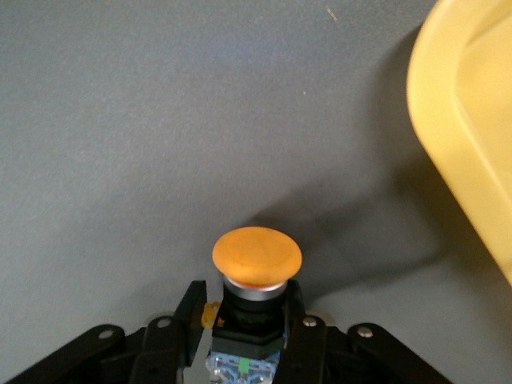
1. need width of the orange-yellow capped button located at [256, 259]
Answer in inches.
I'd estimate 1.5 in.
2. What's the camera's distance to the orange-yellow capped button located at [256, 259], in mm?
It's about 125 mm away.
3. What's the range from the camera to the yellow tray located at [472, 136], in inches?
Looks like 4.1 in.
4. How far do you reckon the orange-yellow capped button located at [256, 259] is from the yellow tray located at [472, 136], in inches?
3.5 in or so.
